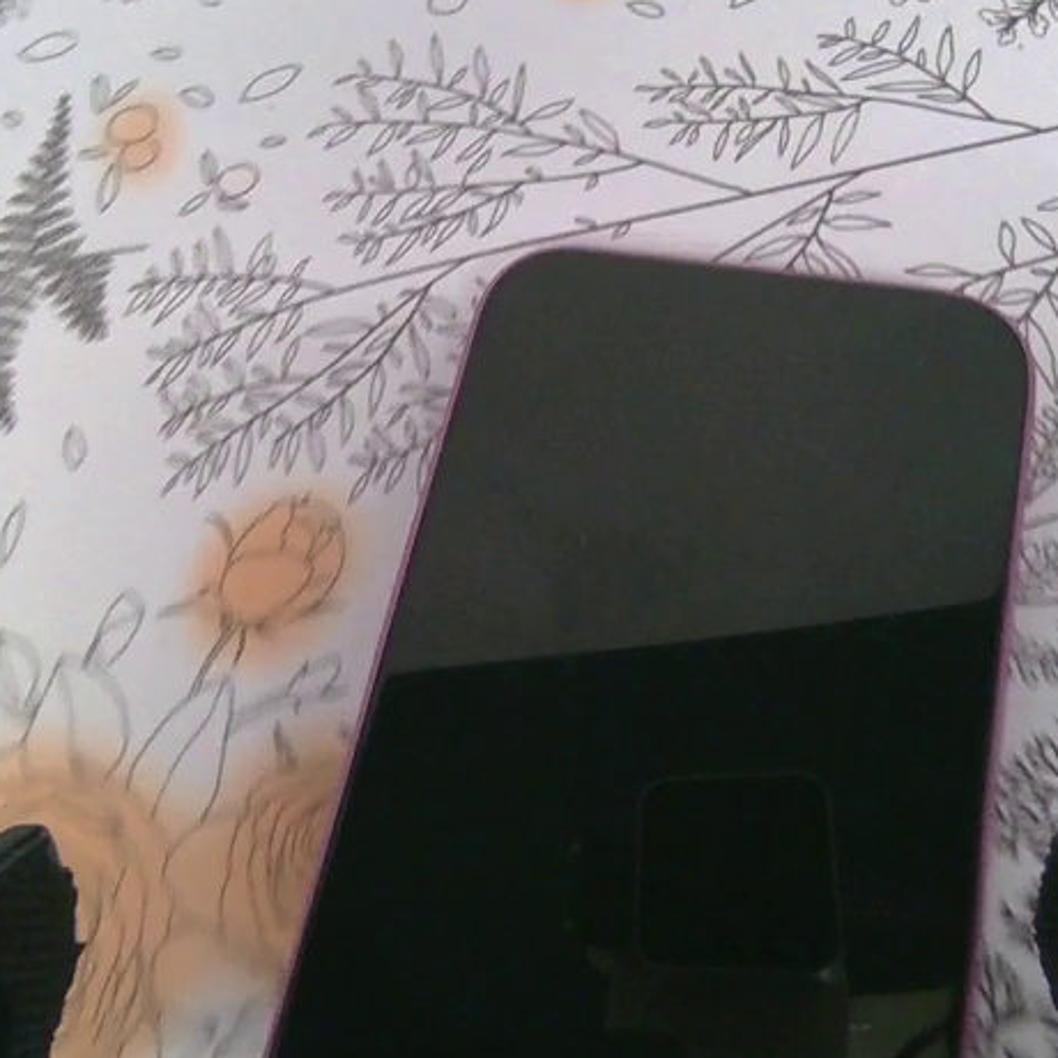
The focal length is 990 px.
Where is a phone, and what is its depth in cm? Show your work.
Location: (652, 886)
Endpoints: (383, 660), (990, 733)
Span in the image = √((990 − 383)² + (733 − 660)²) = 611 px
Real span ≈ 6.9 cm
Depth = focal length × real span / span in the image = 990 × 6.9 / 611 = 11.2 cm
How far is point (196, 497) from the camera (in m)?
0.14
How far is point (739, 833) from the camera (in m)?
0.11
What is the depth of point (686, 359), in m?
0.13
